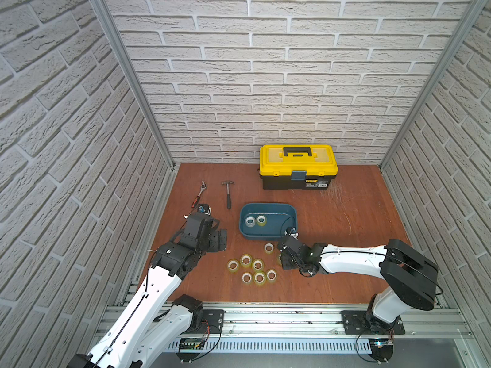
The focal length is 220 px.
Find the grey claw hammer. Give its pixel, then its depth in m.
(228, 183), 1.140 m
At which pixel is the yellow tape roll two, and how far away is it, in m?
(232, 265), 0.874 m
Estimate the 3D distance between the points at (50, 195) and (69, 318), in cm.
36.0
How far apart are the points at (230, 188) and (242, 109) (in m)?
0.386
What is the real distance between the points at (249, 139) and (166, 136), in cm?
42.3
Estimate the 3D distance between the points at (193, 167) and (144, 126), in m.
0.309
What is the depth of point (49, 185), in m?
0.559
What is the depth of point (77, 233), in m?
0.647
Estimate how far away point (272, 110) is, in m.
1.018
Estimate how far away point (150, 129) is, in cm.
105.2
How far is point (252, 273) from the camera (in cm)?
85.4
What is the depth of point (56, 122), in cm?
56.8
